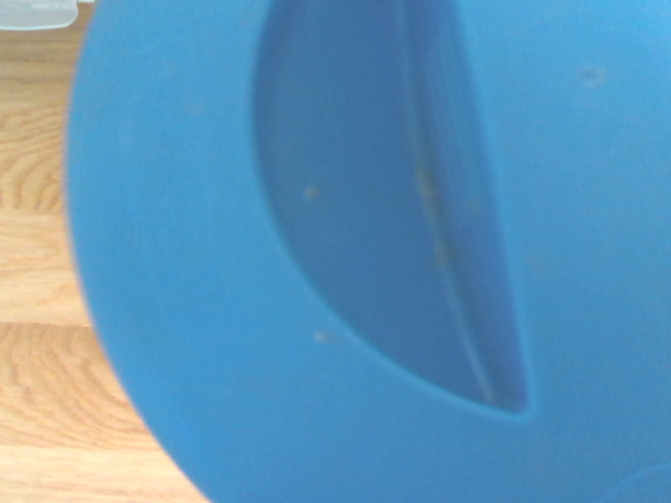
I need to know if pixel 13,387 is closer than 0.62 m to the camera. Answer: yes
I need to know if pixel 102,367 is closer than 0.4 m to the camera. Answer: yes
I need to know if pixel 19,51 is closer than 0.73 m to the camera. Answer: yes
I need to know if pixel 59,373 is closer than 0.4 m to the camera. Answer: yes
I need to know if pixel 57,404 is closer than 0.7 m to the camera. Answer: yes
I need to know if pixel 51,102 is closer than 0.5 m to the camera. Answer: yes
